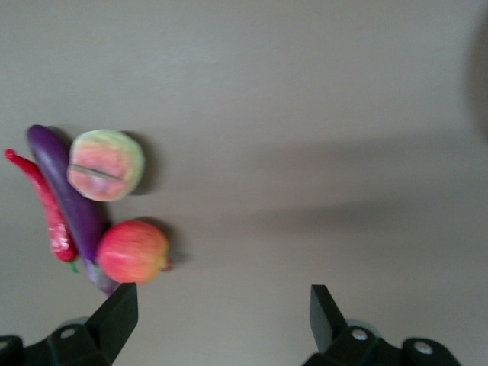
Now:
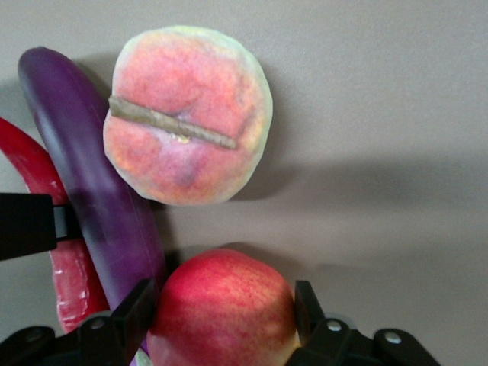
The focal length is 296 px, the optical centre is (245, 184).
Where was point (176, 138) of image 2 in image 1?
[97, 177]
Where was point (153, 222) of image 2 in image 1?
[95, 206]
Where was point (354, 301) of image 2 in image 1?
[192, 241]
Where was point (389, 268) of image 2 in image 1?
[205, 226]
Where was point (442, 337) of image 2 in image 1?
[229, 256]
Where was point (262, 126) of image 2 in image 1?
[133, 172]
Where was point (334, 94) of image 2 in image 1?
[175, 149]
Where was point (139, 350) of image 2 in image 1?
[90, 262]
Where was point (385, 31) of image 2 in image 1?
[194, 124]
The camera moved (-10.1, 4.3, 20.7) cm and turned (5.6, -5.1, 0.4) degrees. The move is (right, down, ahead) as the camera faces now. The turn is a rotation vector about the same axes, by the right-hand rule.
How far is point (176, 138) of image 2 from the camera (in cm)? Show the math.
Match in image 1: (97, 177)
Lens distortion: small
With the camera's turn undone = (97, 177) rotated by (-5.6, 5.1, -0.4) degrees = (128, 207)
Shift in y = 207 - 138 = 69 px
Pixels from centre = 207 - 184 = 23 px
Depth = (focal length * move down - pixels from centre * move ahead) / shift = (296 * 4.3 - 23 * 20.7) / 69 = (1272.8 - 476.1) / 69 = 796.7 / 69 = 11.5 cm
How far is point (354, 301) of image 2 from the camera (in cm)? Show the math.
Match in image 1: (192, 241)
Lens distortion: small
With the camera's turn undone = (192, 241) rotated by (-5.6, 5.1, -0.4) degrees = (218, 271)
Shift in x = 218 - 354 = -136 px
Pixels from centre = 218 - 245 = -27 px
Depth = (focal length * move right - pixels from centre * move ahead) / shift = (296 * (-10.1) - (-27) * 20.7) / (-136) = (-2989.6 - (-558.9)) / (-136) = -2430.7 / (-136) = 17.9 cm
